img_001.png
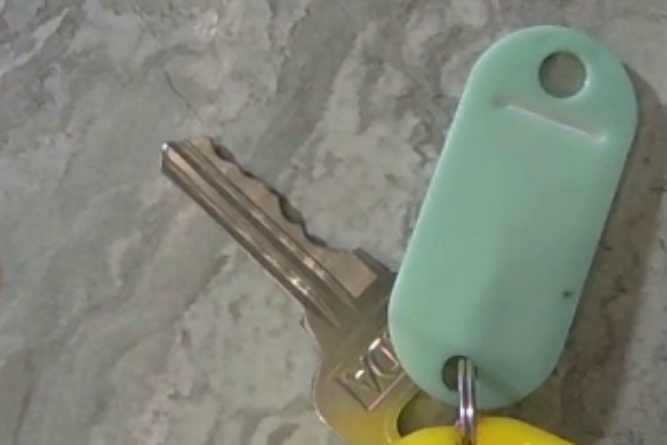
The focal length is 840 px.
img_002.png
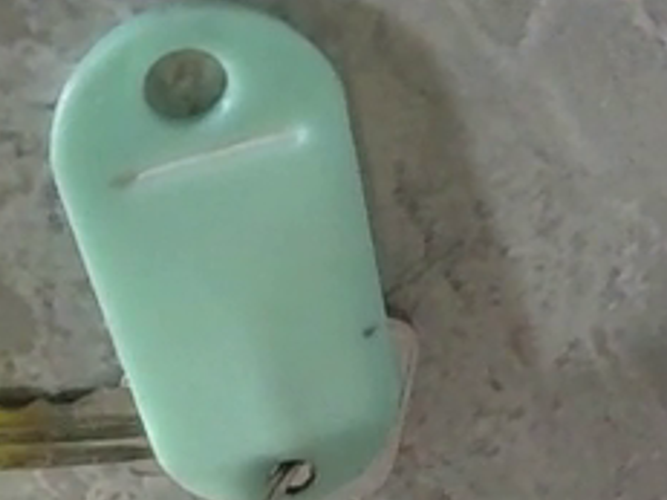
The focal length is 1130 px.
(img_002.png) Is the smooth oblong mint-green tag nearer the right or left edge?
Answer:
Left
